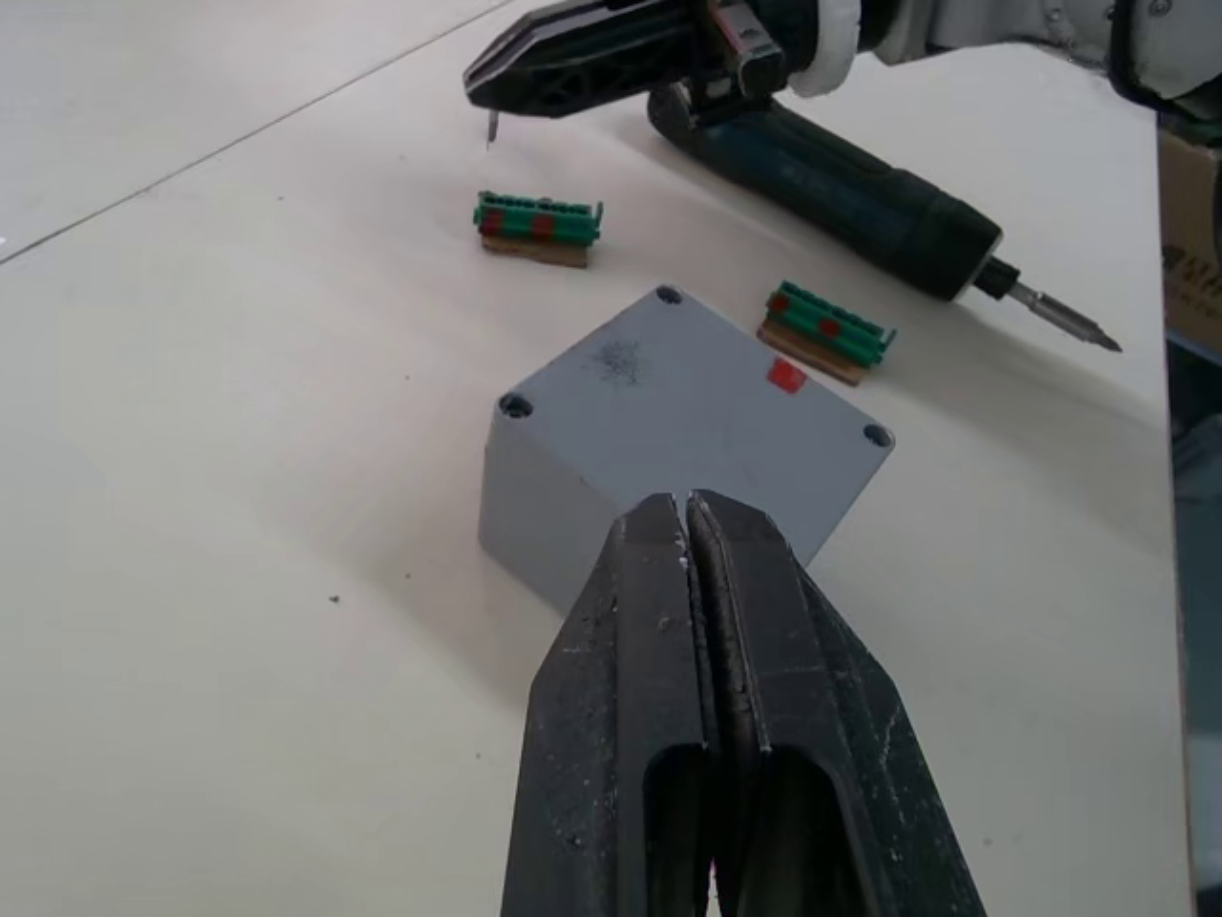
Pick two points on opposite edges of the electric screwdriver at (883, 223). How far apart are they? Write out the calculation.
True size: about 4.2 cm
Edges: (865, 258), (912, 172)
Apparent size = sqrt((912 - 865)^2 + (258 - 172)^2) = 98 px
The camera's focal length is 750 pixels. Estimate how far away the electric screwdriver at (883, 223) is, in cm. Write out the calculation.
Distance from the camera = focal length * true size / apparent size = 750 * 4.2 / 98 = 32.1 cm
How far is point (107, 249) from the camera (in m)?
0.26
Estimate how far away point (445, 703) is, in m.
0.19
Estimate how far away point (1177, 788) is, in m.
0.22
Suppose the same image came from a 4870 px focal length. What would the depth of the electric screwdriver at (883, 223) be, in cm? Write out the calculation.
Distance from the camera = focal length * true size / apparent size = 4870 * 4.2 / 98 = 208.7 cm
